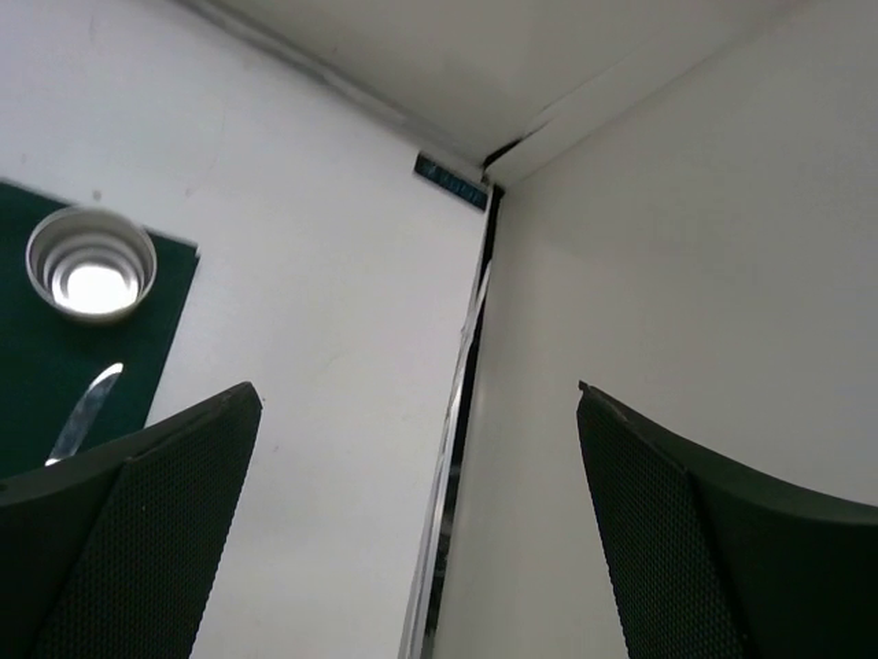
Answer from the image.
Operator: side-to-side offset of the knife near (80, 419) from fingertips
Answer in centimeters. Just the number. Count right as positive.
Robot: -27.8
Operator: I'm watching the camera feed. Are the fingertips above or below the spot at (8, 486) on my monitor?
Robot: above
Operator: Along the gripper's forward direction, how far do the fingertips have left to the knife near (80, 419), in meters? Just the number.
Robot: 0.131
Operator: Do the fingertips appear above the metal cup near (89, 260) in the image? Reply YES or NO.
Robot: NO
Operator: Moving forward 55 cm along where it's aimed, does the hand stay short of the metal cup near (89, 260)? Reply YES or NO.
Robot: NO
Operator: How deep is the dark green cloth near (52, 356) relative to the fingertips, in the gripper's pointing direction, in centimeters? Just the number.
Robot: 16.8
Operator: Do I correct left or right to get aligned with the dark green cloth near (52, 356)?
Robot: left
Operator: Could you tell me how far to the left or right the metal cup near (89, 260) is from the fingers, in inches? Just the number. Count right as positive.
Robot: -11.2
